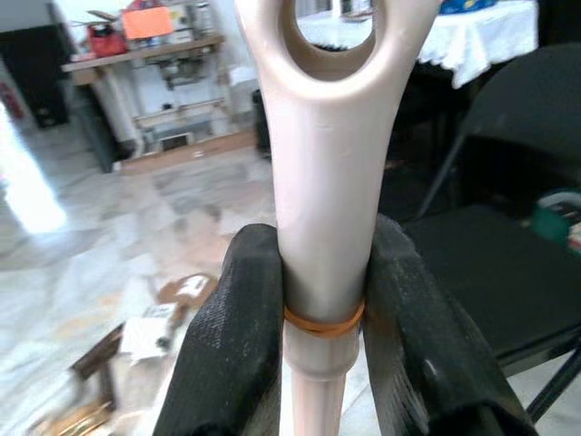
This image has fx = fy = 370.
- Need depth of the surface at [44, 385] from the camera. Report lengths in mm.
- Maybe 1056 mm.
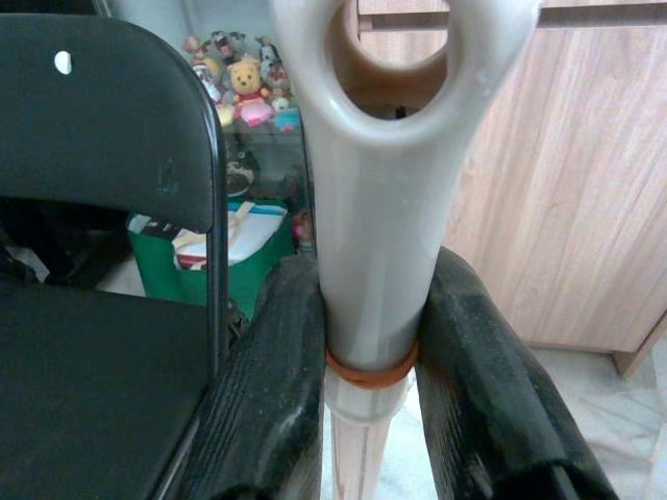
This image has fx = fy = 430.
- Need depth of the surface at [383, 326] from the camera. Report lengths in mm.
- Maybe 77 mm.
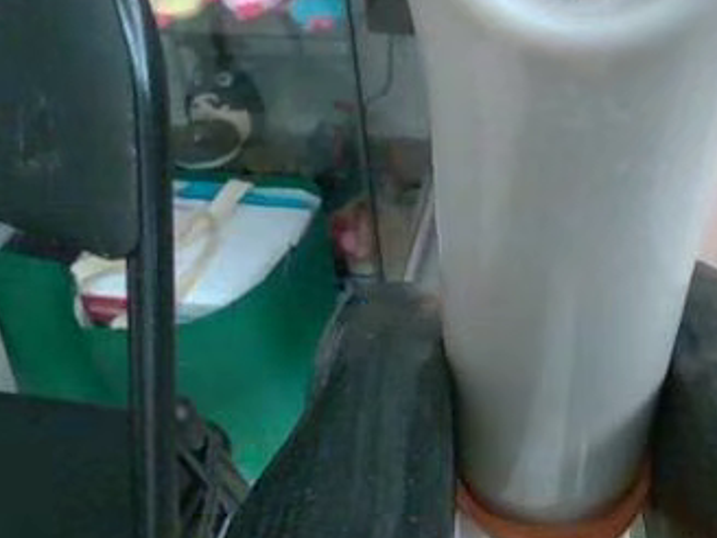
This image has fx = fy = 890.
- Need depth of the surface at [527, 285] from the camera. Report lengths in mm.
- Maybe 67 mm.
